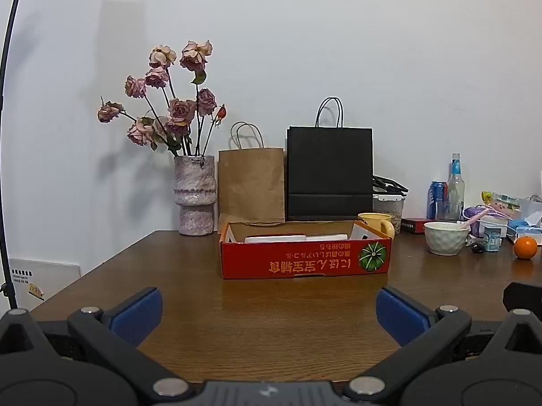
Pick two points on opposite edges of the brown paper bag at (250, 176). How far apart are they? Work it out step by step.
Actual span ≈ 20.7 cm
Edges: (218, 177), (283, 176)
Span in the image = √((283 − 218)² + (177 − 176)²) = 65 px
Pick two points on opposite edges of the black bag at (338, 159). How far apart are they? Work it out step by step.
Actual span ≈ 25.6 cm
Edges: (287, 159), (372, 159)
Span in the image = 372 − 287 = 85 px
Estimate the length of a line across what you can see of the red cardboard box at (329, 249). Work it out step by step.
Actual span ≈ 32.7 cm
Edges: (220, 251), (391, 248)
Span in the image = √((391 − 220)² + (251 − 248)²) = 171 px
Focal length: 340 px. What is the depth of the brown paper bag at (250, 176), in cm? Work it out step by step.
Depth = focal length × actual span / span in the image = 340 × 20.7 / 65 = 108.3 cm
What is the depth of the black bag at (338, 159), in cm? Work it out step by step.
Depth = focal length × actual span / span in the image = 340 × 25.6 / 85 = 102.4 cm
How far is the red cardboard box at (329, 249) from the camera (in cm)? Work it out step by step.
Depth = focal length × actual span / span in the image = 340 × 32.7 / 171 = 65.0 cm
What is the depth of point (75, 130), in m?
1.073
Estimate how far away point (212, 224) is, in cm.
104.0
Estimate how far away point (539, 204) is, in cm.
77.7
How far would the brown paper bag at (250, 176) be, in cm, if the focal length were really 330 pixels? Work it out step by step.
Depth = focal length × actual span / span in the image = 330 × 20.7 / 65 = 105.1 cm
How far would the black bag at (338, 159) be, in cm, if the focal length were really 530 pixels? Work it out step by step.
Depth = focal length × actual span / span in the image = 530 × 25.6 / 85 = 159.6 cm
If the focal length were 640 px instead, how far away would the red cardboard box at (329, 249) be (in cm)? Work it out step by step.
Depth = focal length × actual span / span in the image = 640 × 32.7 / 171 = 122.4 cm
